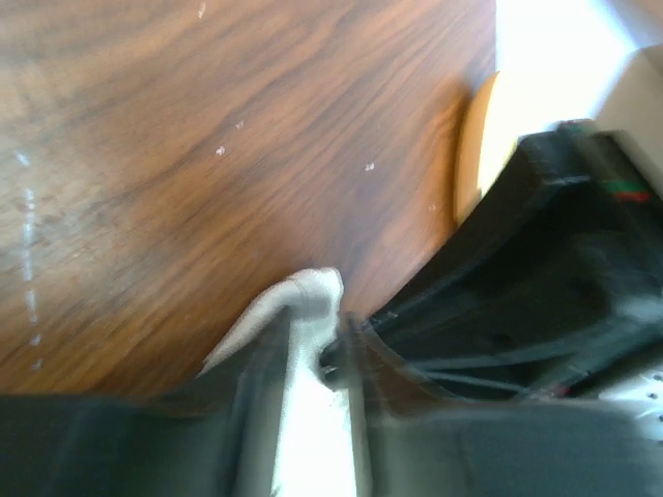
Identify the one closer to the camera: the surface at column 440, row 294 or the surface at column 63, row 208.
the surface at column 63, row 208
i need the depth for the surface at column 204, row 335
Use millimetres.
127 millimeters
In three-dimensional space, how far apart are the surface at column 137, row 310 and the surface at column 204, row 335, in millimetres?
26 millimeters
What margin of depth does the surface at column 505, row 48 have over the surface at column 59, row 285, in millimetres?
397 millimeters
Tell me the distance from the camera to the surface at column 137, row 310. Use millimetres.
106 millimeters
